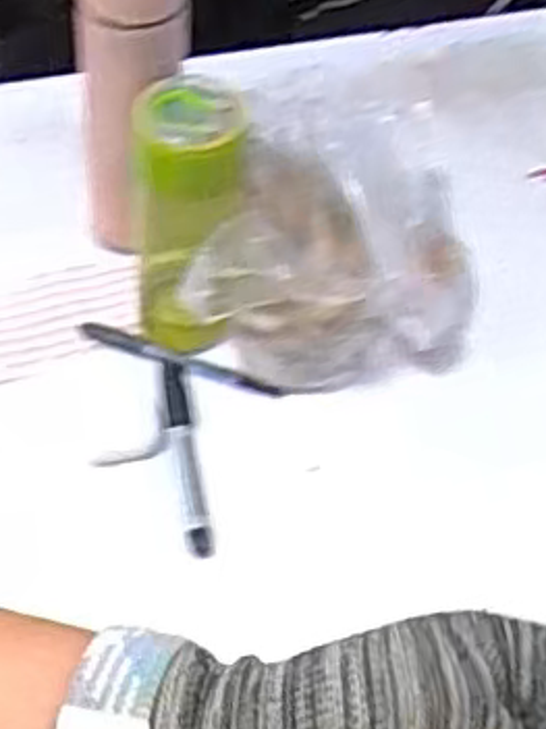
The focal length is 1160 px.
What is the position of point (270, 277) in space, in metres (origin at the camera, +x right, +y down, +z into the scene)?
(-0.002, -0.050, 0.663)

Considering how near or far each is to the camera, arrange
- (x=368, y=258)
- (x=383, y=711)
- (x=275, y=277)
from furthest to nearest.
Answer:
(x=368, y=258) > (x=275, y=277) > (x=383, y=711)

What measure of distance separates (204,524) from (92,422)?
0.103 metres

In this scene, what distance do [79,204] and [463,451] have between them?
338mm

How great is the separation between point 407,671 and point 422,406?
521 millimetres

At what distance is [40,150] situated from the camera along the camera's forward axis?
904 millimetres

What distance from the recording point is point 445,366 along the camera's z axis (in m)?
0.789

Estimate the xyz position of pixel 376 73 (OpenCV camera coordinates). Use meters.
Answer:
(0.088, -0.248, 0.998)

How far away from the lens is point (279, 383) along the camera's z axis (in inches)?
30.67

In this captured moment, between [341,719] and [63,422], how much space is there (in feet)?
1.663

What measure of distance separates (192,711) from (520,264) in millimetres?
657

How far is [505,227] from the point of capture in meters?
0.899

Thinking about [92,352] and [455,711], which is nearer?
[455,711]

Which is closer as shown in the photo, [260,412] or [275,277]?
[275,277]

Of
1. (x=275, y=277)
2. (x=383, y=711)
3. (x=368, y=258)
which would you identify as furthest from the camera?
(x=368, y=258)

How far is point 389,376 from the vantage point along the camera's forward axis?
77.9 centimetres

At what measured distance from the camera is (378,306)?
2.458ft

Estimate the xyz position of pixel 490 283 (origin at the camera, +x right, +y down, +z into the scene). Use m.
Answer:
(0.157, -0.059, 0.853)

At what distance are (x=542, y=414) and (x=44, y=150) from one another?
429 mm

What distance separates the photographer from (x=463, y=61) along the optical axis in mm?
1016

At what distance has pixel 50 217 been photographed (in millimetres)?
862

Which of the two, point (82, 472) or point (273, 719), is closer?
point (273, 719)

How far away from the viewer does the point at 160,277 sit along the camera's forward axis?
2.643 feet
